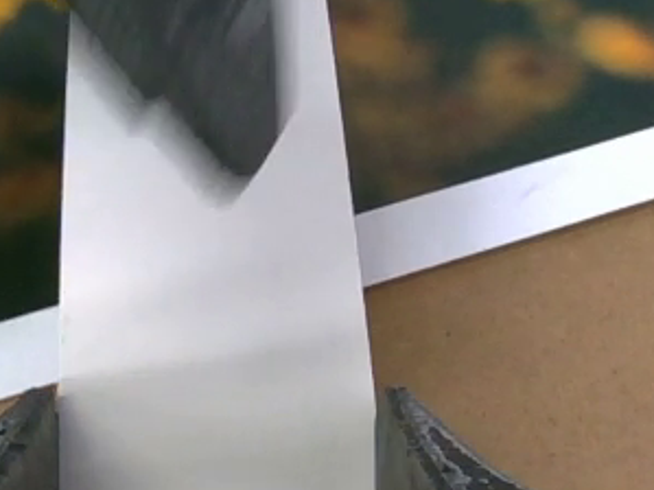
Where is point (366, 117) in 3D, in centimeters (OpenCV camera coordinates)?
(0.8, -2.8, 21.3)

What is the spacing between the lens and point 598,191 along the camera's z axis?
207 millimetres

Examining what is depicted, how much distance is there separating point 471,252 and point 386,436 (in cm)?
6.8

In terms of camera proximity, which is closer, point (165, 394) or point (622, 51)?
point (165, 394)

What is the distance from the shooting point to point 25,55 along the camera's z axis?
0.218m

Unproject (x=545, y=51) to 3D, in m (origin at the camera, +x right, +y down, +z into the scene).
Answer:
(0.049, -0.044, 0.222)

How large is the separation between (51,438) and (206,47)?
68mm

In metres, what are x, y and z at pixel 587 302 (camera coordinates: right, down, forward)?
(0.053, 0.012, 0.197)

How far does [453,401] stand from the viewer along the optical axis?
187 millimetres

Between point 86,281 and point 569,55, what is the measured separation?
0.414ft

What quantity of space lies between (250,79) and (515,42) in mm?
144

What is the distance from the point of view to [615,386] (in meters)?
0.190

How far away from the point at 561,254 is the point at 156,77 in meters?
0.136

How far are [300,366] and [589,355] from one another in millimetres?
69

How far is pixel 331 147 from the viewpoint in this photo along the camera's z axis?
0.169 meters

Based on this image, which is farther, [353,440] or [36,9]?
[36,9]

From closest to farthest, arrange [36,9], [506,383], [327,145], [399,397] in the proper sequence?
[399,397], [327,145], [506,383], [36,9]

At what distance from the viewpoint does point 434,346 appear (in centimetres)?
19.2

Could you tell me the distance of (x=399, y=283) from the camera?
198 mm

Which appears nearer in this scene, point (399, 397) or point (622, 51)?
point (399, 397)

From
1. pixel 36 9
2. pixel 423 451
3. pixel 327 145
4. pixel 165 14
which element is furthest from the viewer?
pixel 36 9

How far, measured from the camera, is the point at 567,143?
8.36 inches

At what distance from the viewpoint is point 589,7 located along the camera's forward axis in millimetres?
228
